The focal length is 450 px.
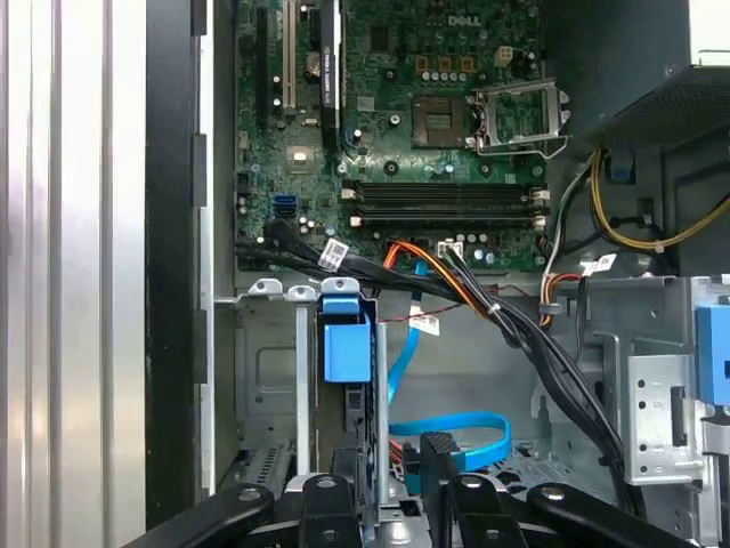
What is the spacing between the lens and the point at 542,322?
33.9 cm

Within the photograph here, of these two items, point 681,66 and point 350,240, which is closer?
point 681,66

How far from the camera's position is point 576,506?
10.4 centimetres

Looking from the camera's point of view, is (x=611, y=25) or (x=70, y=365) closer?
(x=611, y=25)

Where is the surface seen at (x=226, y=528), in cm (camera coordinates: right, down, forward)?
(-2.9, 5.2, 9.4)

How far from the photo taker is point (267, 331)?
358mm

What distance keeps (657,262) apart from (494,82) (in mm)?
195

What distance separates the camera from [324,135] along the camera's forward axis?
0.990 feet

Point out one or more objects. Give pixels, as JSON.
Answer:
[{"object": "blue data cable", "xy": [487, 454]}]

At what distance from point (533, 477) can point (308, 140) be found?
29.7cm

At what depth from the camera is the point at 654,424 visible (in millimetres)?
211

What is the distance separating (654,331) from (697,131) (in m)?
0.168

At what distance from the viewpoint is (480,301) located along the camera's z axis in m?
0.299

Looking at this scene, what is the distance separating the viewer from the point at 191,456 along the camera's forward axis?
0.614ft

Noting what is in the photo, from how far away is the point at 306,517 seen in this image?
0.316ft

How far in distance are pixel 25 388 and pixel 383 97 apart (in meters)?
0.361

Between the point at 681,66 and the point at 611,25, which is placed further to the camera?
the point at 611,25

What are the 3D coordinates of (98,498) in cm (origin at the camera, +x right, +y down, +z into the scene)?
(-20.6, 17.2, 35.0)
